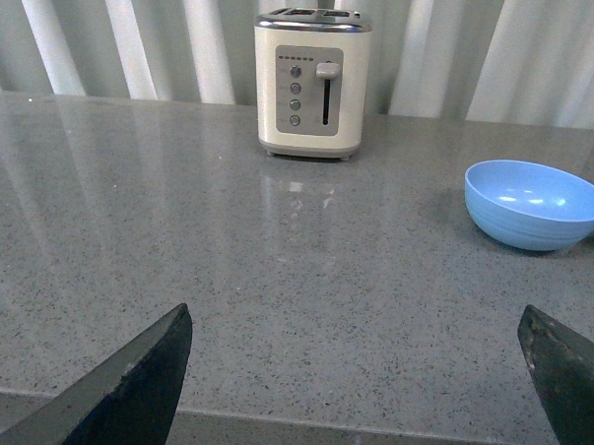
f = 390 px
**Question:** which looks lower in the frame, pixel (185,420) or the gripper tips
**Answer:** In the frame, pixel (185,420) appears lower than the gripper tips.

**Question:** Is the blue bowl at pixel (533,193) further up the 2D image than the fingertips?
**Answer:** Yes.

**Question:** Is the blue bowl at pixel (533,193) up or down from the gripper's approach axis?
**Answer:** In the gripper frame, the vertical direction toward the blue bowl at pixel (533,193) is down.

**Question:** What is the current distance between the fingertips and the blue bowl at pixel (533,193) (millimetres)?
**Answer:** The fingertips are 428 mm from the blue bowl at pixel (533,193).

